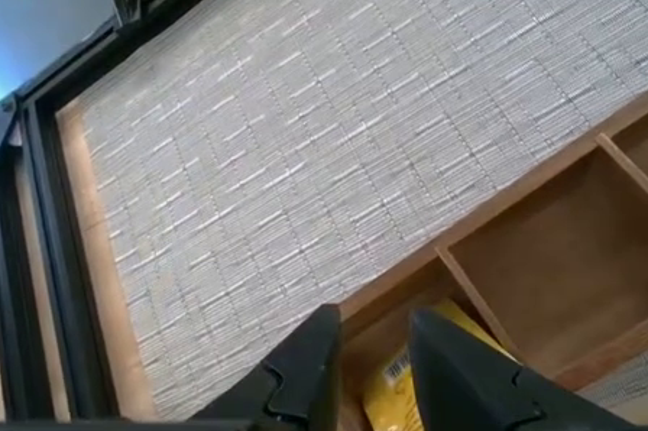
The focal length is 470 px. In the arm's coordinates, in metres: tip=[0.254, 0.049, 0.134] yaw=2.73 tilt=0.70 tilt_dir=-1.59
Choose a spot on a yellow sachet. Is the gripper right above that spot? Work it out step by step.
Yellow sachet: pixel (401, 407)
Spot straight below the gripper: (444, 361)
Gap right in the image ≈ -0.016 m
Gap up in the image ≈ -0.021 m
Image right, in the arm's axes = (cos(yaw), sin(yaw)) = (cos(2.73), sin(2.73)) = (-0.916, 0.400)
Image up, in the arm's axes = (-sin(yaw), cos(yaw)) = (-0.400, -0.916)
Move = gap right × image right + gap up × image up = -0.016 × (-0.916, 0.400) + (-0.021) × (-0.400, -0.916) = (0.023, 0.013) m
New position = tip + move = (0.254, 0.049) + (0.023, 0.013) = (0.277, 0.062) m
Distance to move = √(0.023² + 0.013²) = 0.026 m
Lined up (within 0.02 m)? 0.026 ≥ 0.02, so no
